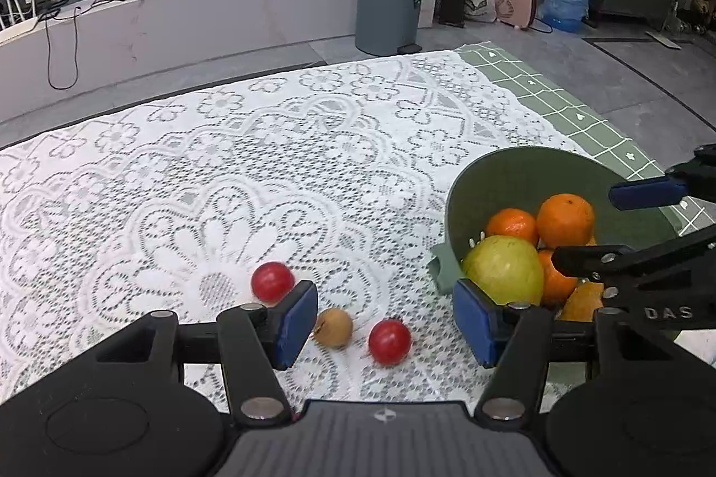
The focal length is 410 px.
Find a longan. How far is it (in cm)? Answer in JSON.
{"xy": [333, 327], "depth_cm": 26.0}
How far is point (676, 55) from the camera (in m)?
2.352
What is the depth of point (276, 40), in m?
1.521
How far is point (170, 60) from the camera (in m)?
1.344
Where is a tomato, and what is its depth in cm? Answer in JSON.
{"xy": [389, 342], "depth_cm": 25.5}
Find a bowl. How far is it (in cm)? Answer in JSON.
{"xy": [515, 176], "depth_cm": 33.0}
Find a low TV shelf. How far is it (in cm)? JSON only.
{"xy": [190, 5], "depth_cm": 125.5}
